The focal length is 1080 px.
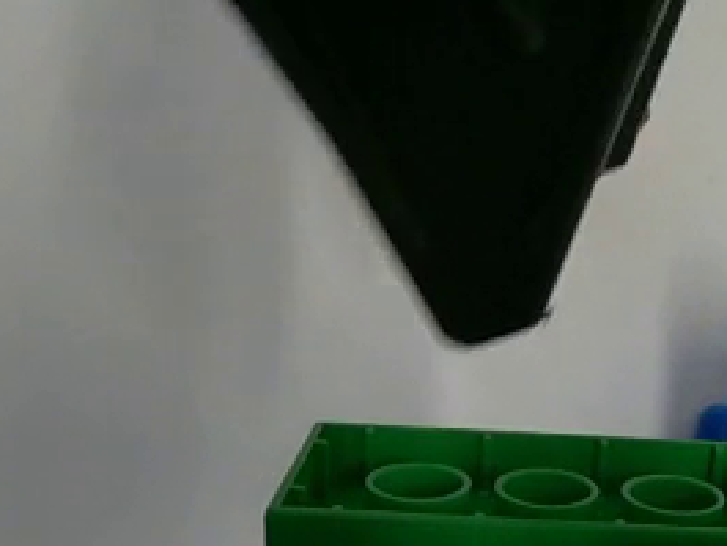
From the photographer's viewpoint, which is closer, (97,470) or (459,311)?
(459,311)

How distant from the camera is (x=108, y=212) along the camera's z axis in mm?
341

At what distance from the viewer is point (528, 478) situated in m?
0.135

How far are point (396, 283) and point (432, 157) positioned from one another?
0.229 m

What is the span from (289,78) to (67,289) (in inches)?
9.09

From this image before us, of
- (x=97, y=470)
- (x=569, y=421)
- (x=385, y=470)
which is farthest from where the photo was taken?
(x=569, y=421)

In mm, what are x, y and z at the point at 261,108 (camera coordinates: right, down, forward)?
(-30, -50, 358)

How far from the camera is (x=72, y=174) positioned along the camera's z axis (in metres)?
0.343

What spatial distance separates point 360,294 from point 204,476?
7.3 cm

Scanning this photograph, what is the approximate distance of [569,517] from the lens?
12.2 cm

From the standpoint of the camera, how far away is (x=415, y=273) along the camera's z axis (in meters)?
0.125

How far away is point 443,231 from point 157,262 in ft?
0.745

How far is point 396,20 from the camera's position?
0.365 ft

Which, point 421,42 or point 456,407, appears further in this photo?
point 456,407

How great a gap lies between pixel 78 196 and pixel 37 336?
44 millimetres

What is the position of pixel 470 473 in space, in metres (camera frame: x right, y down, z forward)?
(0.014, 0.027, 0.142)

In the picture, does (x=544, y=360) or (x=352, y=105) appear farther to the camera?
(x=544, y=360)

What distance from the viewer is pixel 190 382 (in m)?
0.328

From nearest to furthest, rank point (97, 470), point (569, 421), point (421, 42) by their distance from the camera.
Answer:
point (421, 42)
point (97, 470)
point (569, 421)

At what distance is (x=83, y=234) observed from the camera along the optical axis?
0.338m

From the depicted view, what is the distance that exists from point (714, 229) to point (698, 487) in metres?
0.257

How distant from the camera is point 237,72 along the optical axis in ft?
1.183

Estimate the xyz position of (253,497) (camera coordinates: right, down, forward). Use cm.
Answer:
(-3.2, 6.6, 32.0)
